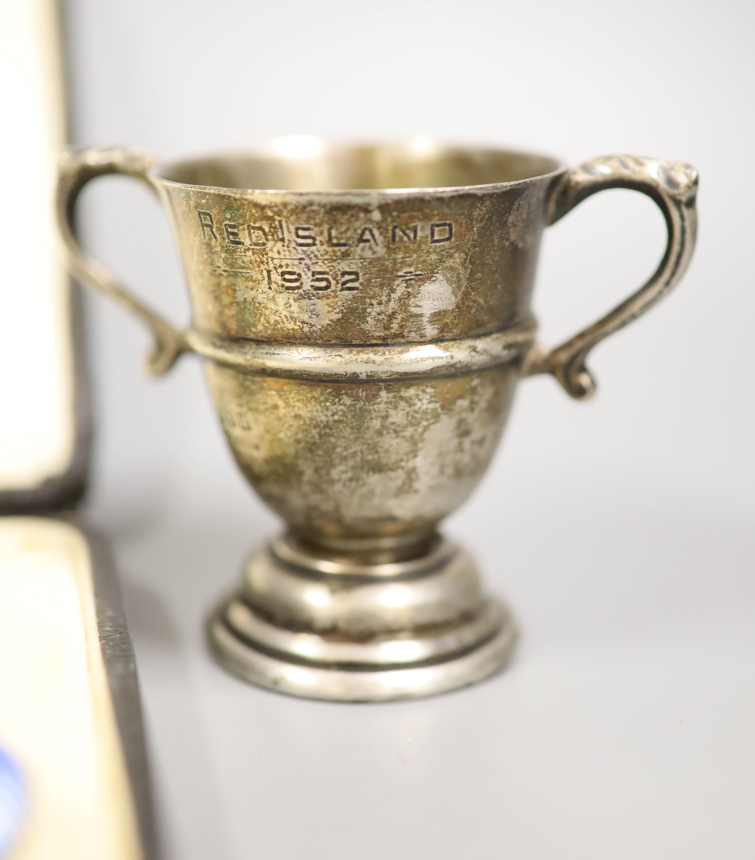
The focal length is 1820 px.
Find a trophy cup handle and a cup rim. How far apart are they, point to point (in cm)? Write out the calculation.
Trophy cup handle: pixel (666, 274), depth ≈ 20.8 cm
Cup rim: pixel (322, 145), depth ≈ 23.7 cm
Offset in the image plane ≈ 4.5 cm
Depth offset = 23.7 - 20.8 = 2.9 cm
Total distance = √(offset in the image plane² + depth offset²) = √(4.5² + 2.9²) = 5.4 cm
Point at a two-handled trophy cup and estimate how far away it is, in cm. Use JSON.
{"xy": [367, 379], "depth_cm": 20.2}
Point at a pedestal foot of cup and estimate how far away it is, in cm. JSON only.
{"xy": [362, 629], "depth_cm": 21.6}
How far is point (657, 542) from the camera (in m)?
0.256
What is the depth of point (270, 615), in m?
0.221
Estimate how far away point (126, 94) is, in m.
0.292
